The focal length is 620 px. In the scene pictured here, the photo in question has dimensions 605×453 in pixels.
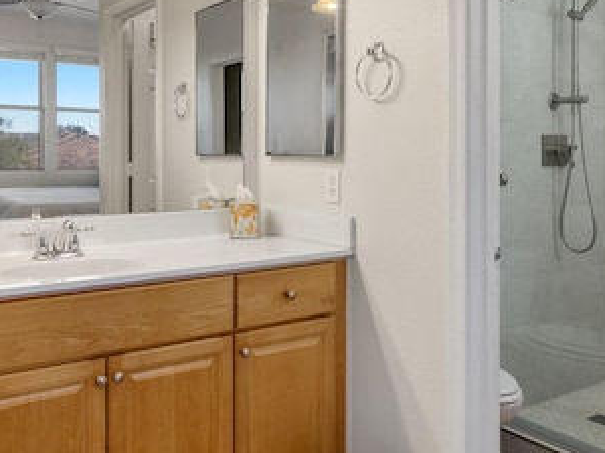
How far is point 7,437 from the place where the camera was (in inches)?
56.5

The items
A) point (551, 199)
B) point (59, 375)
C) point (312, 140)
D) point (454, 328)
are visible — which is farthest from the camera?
point (551, 199)

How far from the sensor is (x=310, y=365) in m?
2.01

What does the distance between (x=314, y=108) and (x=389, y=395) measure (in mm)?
964

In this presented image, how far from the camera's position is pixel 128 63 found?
2.10m

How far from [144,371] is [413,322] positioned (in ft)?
2.57

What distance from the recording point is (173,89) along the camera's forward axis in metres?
2.23

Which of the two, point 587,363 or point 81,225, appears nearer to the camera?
point 81,225

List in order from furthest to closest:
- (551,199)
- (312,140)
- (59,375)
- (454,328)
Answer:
(551,199)
(312,140)
(454,328)
(59,375)

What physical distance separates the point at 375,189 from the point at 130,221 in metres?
0.85

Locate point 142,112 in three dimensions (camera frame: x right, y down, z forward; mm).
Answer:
(-583, -415, 2158)

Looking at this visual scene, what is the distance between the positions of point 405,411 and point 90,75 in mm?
1466

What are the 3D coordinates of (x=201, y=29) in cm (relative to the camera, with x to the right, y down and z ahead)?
(-39, -76, 227)

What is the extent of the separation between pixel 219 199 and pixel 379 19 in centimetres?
90

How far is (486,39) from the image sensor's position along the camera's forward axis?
5.49ft

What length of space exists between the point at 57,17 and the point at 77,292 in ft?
3.23

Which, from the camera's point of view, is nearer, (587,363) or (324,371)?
(324,371)

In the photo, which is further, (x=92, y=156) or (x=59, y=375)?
(x=92, y=156)

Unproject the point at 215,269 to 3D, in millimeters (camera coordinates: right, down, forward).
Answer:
(-252, 118, 1750)

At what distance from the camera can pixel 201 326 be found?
1.74 meters

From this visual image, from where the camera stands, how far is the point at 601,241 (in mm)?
2819

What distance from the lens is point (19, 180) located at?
191 cm

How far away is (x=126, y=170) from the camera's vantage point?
83.7 inches
